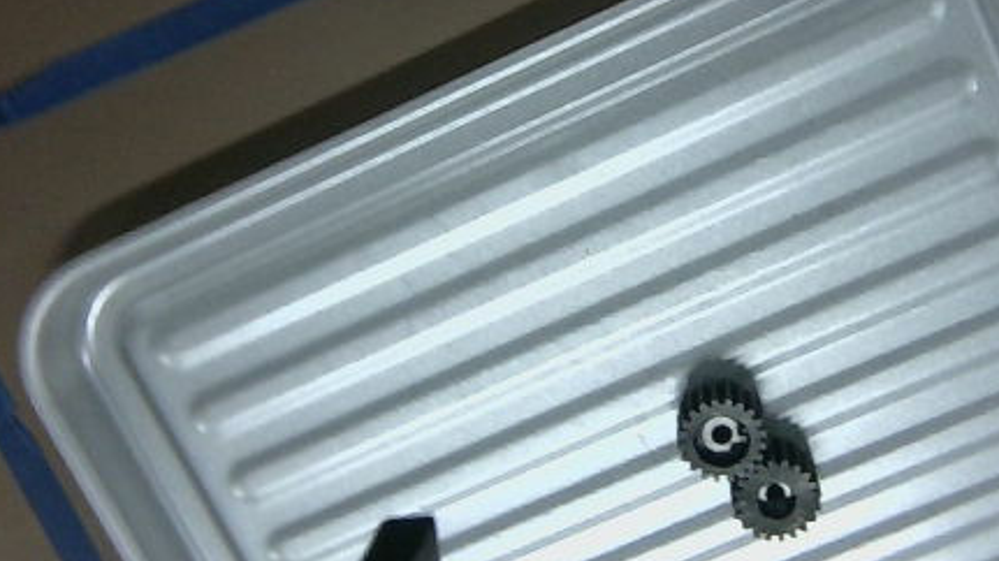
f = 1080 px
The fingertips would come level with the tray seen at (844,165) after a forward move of 0.099 m.
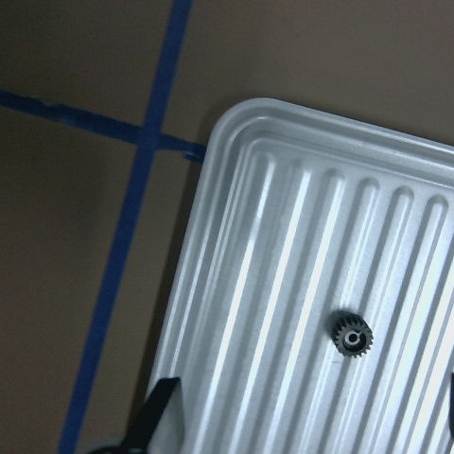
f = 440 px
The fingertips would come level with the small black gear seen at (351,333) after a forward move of 0.084 m.
